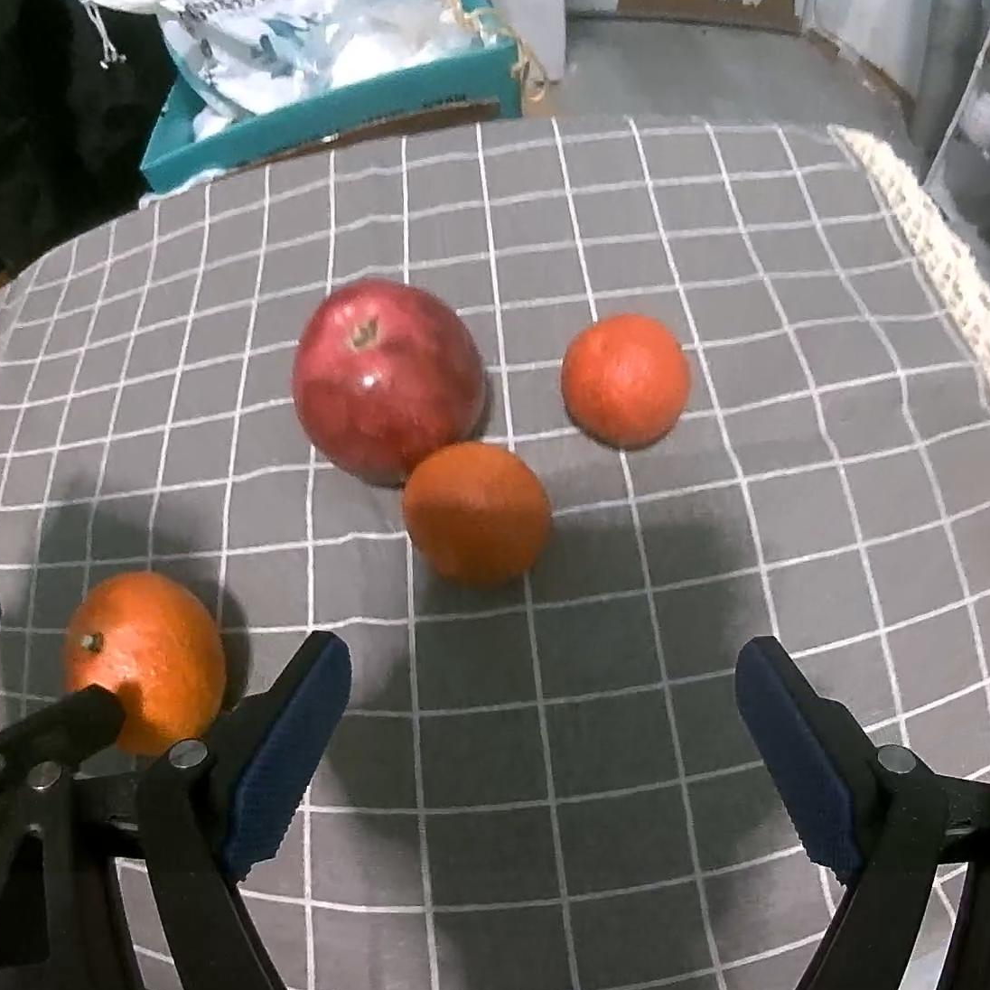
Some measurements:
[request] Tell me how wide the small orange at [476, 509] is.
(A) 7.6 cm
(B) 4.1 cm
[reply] B
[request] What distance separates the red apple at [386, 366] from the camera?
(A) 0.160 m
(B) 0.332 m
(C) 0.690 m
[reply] A
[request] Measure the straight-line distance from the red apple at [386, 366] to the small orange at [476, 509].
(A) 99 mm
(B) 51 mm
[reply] B
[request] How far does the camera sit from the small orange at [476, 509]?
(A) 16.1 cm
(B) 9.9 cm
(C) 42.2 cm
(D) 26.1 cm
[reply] A
